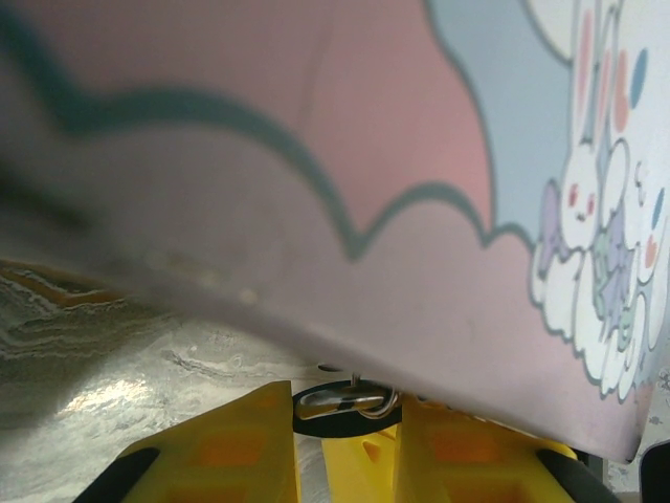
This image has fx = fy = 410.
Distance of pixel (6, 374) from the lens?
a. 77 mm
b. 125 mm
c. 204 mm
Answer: a
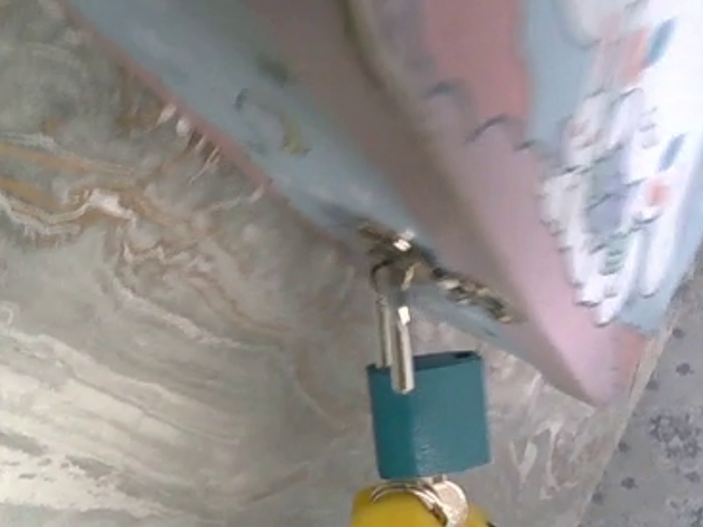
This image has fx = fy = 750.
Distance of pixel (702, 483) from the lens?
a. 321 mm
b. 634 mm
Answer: b
